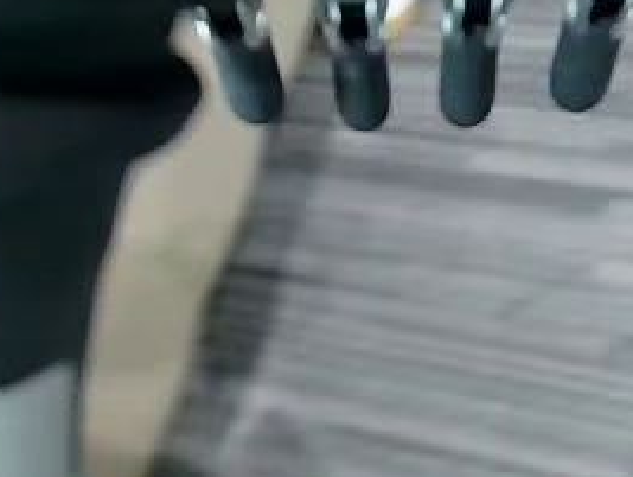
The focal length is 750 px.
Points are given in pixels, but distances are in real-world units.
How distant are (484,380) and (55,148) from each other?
24.00 inches

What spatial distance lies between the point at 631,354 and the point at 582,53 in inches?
20.18

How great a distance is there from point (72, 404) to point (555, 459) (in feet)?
1.918

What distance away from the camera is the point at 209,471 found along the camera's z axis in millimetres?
689

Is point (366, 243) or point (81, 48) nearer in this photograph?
point (81, 48)

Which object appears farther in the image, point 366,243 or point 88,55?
point 366,243

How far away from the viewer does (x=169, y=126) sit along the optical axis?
2.74 inches

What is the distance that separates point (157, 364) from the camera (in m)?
0.654

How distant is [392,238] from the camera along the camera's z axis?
28.16 inches

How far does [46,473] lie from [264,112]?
0.126 meters

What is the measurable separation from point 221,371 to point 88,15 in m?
0.683

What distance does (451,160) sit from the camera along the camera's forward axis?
0.726 meters

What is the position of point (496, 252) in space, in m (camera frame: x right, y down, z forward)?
(0.166, 0.013, 0.673)

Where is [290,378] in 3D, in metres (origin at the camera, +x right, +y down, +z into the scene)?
(-0.022, 0.129, 0.696)

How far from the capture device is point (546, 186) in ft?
2.233

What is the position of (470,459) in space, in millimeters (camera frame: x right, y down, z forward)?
(129, 185, 615)

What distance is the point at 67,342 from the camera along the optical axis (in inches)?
2.83

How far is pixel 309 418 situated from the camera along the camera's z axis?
67.6 centimetres

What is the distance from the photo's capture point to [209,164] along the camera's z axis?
0.712 meters

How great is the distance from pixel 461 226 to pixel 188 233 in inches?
9.76

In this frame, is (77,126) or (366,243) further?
(366,243)
